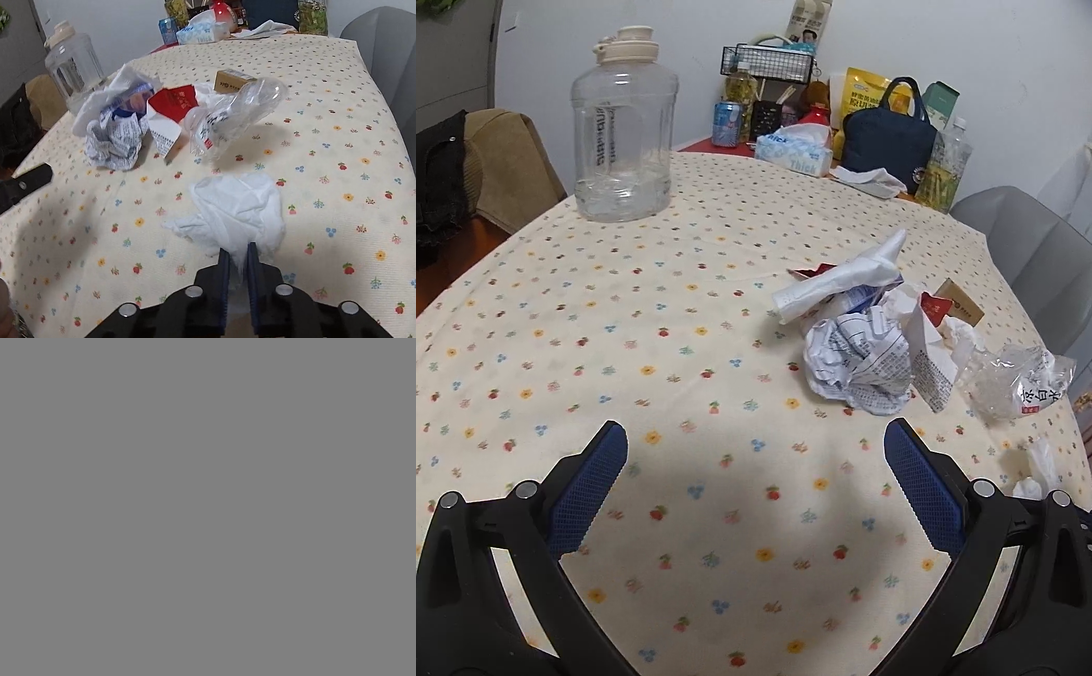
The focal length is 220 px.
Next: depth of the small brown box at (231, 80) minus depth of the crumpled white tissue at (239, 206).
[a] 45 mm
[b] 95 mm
b
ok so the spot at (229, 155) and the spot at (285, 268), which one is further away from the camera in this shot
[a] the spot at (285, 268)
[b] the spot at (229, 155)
b
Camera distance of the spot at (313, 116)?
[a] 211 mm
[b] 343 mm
a
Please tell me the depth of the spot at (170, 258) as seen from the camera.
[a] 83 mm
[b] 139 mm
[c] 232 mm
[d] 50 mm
b
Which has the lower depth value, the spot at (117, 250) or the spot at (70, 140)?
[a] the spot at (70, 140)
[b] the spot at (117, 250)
b
